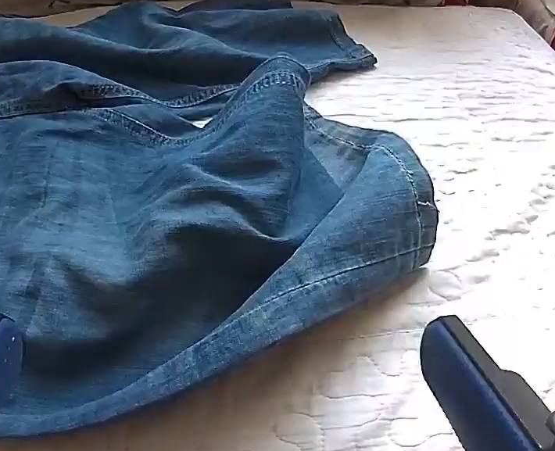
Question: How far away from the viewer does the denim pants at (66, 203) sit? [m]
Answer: I'd say 0.281 m.

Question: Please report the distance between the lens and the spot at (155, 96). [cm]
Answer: Looks like 37.3 cm.

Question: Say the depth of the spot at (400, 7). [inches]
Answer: Roughly 22.4 in from the viewpoint.

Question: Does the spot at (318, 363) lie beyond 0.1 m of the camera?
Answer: Yes.

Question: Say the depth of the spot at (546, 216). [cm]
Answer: Approximately 32.0 cm.

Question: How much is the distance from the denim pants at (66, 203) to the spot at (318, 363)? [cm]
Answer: Roughly 17.9 cm.

